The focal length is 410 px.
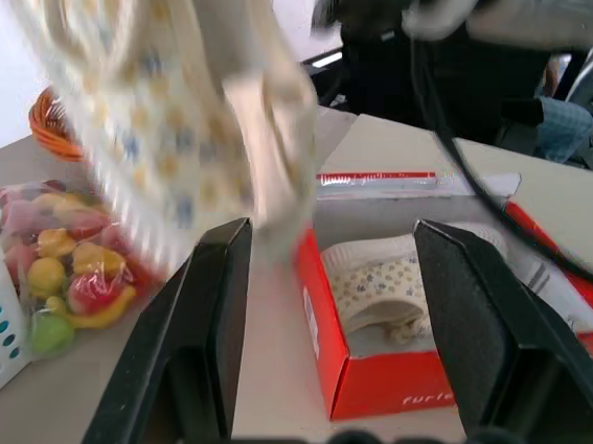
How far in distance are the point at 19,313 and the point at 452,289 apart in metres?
0.283

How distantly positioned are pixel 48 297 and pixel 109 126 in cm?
18.6

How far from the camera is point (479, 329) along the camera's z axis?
0.068 meters

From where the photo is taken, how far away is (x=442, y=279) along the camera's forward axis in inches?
3.33

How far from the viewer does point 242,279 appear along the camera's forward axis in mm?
84

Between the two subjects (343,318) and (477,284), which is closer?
(477,284)

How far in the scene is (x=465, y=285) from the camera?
73mm

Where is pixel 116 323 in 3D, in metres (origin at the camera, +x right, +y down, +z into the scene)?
(-0.137, 0.077, 0.314)

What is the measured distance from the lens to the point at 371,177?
0.325 m

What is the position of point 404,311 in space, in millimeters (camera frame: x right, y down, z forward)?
(71, 60, 273)

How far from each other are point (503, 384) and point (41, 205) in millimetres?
295

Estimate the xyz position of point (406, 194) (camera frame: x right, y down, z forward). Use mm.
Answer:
(88, -22, 330)

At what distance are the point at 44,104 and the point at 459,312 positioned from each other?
34.0cm

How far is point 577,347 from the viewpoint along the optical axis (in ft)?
0.201

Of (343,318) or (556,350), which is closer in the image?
(556,350)

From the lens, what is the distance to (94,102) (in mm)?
151

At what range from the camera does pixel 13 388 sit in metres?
0.279

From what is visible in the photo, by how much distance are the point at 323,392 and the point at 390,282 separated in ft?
0.275

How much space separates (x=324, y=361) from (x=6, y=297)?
199mm

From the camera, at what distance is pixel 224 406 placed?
2.65 inches

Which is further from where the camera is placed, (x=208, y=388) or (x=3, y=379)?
(x=3, y=379)
